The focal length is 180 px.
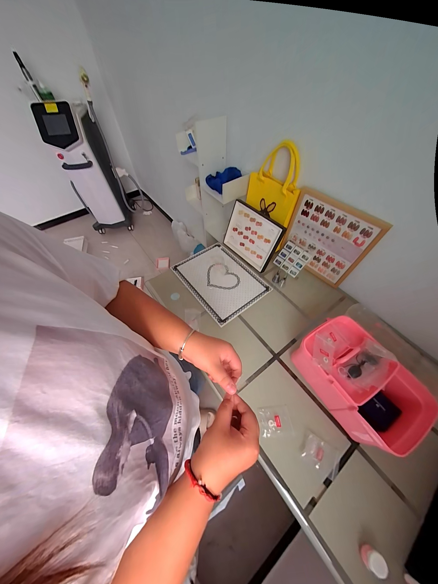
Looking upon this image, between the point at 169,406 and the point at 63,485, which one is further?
the point at 169,406

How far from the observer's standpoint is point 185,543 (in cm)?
22.4

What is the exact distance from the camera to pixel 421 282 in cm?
65.7

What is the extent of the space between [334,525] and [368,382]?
0.348 meters

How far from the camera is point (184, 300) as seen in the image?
795 millimetres

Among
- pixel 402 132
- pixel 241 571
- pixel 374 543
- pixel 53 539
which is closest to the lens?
pixel 53 539

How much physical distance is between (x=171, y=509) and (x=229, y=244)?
892mm

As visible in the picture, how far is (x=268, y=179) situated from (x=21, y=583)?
37.64 inches

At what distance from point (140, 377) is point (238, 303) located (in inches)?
22.21

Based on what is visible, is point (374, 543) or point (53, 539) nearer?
point (53, 539)

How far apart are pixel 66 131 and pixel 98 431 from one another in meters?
2.092

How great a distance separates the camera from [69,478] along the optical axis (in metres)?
0.143

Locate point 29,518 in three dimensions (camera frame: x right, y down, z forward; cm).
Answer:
(-12.6, 15.0, 12.2)

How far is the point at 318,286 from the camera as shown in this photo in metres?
0.834

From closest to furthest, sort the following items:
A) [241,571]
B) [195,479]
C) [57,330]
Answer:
[57,330] → [195,479] → [241,571]

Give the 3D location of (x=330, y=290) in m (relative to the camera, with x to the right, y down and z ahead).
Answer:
(0.494, -0.005, 0.814)

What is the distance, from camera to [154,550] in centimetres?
21.5

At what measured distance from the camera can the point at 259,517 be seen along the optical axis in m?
0.909

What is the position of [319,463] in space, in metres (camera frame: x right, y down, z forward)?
(0.264, 0.453, 0.486)

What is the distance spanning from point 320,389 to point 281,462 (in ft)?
0.734

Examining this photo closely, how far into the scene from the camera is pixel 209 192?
0.987 meters

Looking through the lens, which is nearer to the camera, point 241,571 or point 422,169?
point 422,169

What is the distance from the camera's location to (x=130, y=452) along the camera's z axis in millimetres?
197
